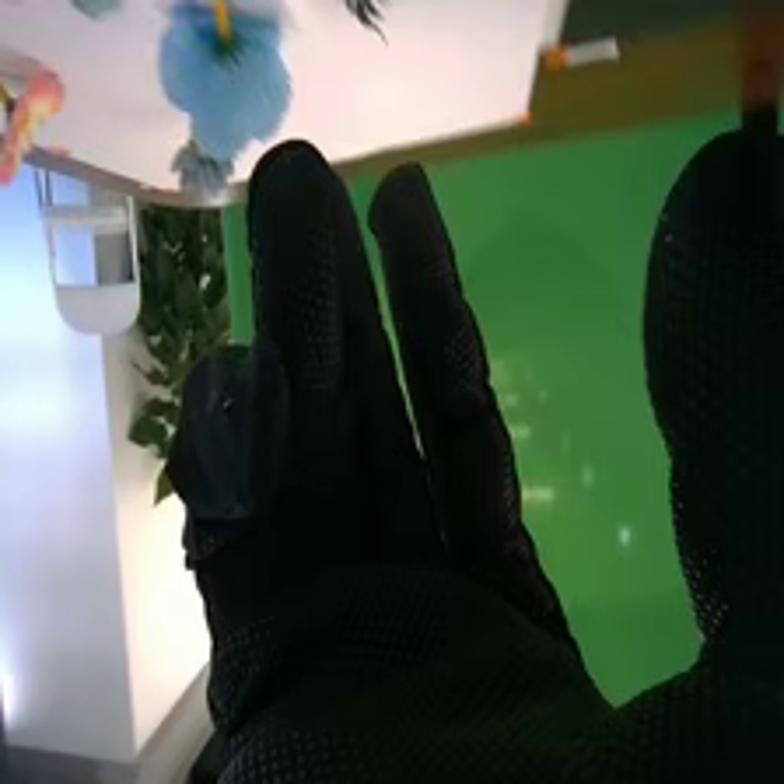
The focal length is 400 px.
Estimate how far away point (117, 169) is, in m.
0.279
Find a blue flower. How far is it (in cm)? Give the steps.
Pixel: (239, 92)
Endpoints: (166, 84), (288, 84)
Apparent span = 288 − 166 = 122 px
Real span ≈ 4.7 cm
Distance = focal length × real span / apparent span = 400 × 4.7 / 122 = 15.4 cm
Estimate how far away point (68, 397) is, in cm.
251.4
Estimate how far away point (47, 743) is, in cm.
268.3
